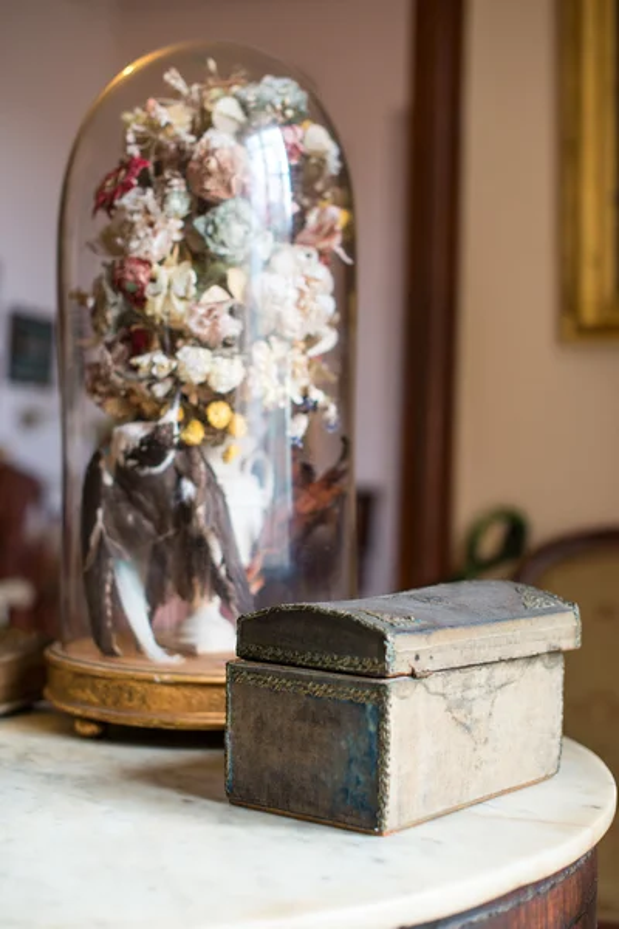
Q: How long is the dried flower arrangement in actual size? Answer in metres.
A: 0.45 m
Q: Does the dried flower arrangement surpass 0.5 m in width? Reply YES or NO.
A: NO
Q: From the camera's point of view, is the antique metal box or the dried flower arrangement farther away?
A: The dried flower arrangement
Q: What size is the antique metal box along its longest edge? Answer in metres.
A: 0.24 m
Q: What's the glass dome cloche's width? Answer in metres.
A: 0.23 m
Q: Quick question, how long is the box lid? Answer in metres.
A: 0.22 m
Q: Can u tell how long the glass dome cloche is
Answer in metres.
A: 0.53 m
